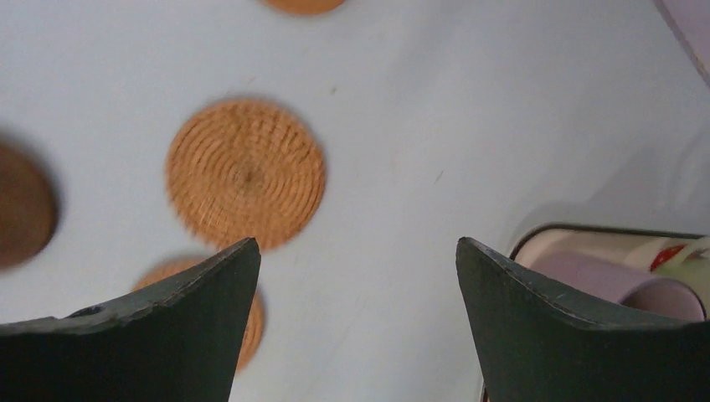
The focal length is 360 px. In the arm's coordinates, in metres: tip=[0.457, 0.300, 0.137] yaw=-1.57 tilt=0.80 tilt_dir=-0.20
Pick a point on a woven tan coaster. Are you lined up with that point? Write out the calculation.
Woven tan coaster: at (28, 201)
Spot straight below the gripper: (324, 208)
Offset right in the picture ~ -0.190 m
Offset up in the picture ~ 0.008 m
Picture right, in the arm's axes = (cos(yaw), sin(yaw)) = (cos(-1.57), sin(-1.57)) = (0.001, -1.000)
Picture up, in the arm's axes = (-sin(yaw), cos(yaw)) = (1.000, 0.001)
Move = offset right * picture right + offset up * picture up = -0.190 * (0.001, -1.000) + 0.008 * (1.000, 0.001) = (0.008, 0.190) m
New position = tip + move = (0.457, 0.300) + (0.008, 0.190) = (0.465, 0.490) m
Distance to move = sqrt(0.008**2 + 0.190**2) = 0.190 m
Lined up (within 0.02 m)? 0.190 >= 0.02, so no
